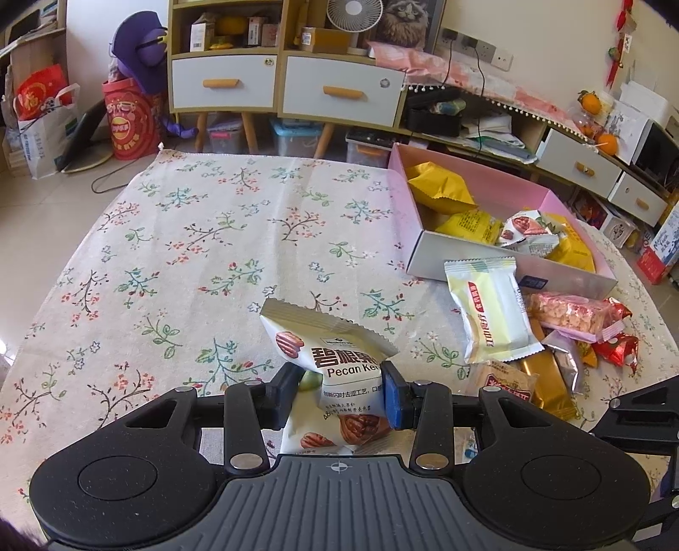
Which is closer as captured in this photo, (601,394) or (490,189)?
(601,394)

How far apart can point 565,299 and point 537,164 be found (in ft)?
3.402

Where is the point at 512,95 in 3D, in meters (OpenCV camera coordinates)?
(0.599, -0.690, 0.825)

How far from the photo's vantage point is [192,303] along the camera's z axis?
0.716 ft

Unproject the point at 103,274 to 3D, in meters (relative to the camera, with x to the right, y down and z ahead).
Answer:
(-0.207, -0.016, 0.220)

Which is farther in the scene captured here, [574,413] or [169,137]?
[169,137]

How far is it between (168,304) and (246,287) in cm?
6.3

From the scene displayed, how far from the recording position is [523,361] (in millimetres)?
209

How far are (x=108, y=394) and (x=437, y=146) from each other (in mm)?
1139

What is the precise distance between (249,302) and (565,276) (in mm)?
286

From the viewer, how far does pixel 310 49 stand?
2.433 feet

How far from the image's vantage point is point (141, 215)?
0.278m

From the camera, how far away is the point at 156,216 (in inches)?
11.06

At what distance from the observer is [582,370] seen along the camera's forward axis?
7.67 inches

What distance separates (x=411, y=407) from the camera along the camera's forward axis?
0.093 meters

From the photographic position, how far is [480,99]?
89.5 centimetres

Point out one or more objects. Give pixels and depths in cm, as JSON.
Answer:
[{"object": "white pecan kernel packet", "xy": [331, 360], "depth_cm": 12.2}, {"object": "pale yellow packet", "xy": [492, 310], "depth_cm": 22.2}, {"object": "pink box", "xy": [565, 274], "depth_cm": 25.0}, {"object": "table", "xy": [170, 254], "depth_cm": 24.8}, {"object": "pink wafer pack", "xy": [569, 314], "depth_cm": 20.8}]

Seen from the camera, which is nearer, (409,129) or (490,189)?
(490,189)
